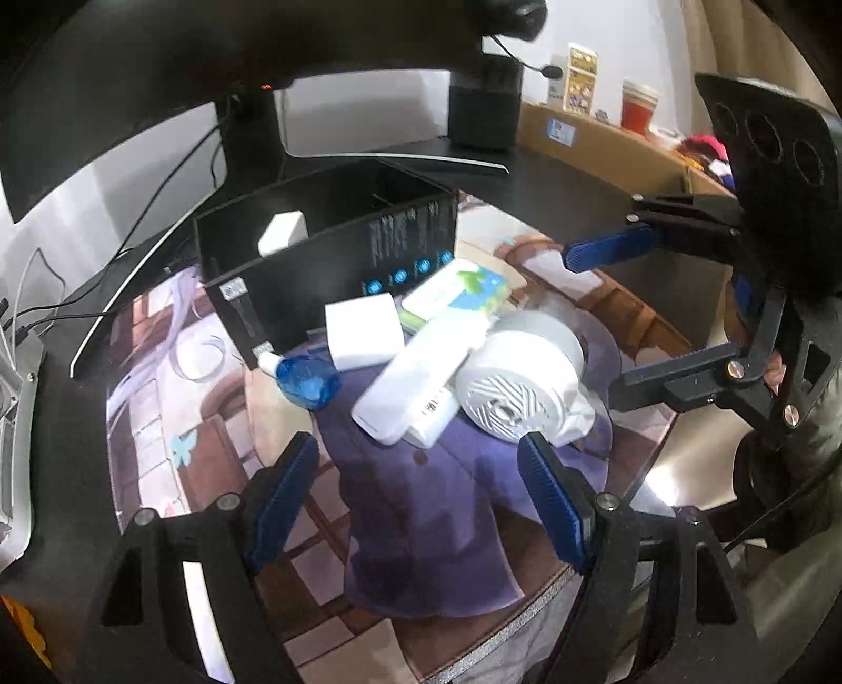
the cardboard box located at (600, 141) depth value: 43.0 cm
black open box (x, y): (337, 252)
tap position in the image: not in view
